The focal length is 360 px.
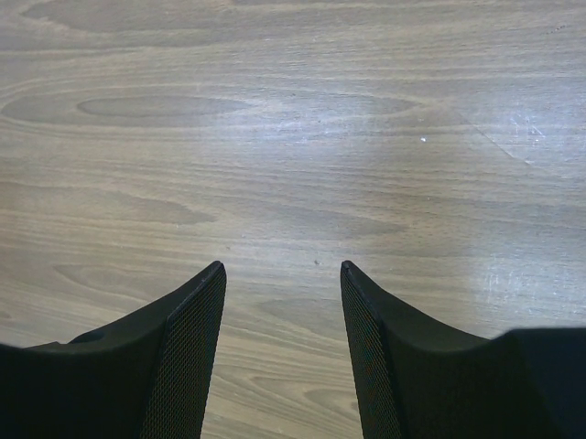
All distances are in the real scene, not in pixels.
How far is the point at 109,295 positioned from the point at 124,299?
0.017 meters

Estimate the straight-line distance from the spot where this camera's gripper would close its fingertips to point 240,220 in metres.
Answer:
0.117

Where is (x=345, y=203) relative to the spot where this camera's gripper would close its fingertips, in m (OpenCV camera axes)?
(0.038, -0.031, 0.080)

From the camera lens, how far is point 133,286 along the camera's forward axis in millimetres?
310

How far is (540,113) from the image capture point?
183mm

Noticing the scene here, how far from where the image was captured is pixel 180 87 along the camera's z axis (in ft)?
0.832

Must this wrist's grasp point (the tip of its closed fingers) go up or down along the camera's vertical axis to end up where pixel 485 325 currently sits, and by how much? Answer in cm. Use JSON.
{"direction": "down", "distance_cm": 4.3}

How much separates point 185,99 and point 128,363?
22.5 cm

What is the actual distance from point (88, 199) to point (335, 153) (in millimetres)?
221

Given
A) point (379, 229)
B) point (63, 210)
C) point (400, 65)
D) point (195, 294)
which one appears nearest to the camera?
point (195, 294)

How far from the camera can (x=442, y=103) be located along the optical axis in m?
0.198

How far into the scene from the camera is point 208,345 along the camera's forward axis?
0.390ft

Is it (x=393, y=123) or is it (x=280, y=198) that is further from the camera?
(x=280, y=198)

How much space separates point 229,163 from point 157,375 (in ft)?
0.623

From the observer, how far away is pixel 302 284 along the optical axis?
25.2 centimetres

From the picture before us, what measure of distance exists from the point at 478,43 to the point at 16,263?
44.1cm

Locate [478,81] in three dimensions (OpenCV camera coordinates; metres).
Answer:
(0.098, -0.074, 0.190)

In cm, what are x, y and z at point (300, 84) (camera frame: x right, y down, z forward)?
(0.3, -8.5, 22.4)

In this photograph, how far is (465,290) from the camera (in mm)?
214

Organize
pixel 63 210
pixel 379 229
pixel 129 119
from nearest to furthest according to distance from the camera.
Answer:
pixel 379 229 → pixel 129 119 → pixel 63 210

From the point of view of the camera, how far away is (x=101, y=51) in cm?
27.1

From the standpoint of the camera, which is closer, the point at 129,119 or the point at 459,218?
the point at 459,218

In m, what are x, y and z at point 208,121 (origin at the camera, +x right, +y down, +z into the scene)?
(-0.061, -0.070, 0.251)

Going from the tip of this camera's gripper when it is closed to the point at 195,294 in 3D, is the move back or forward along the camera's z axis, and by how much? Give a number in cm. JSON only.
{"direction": "back", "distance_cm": 4.1}

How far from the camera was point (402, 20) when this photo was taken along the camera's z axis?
0.196m

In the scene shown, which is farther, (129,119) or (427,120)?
(129,119)
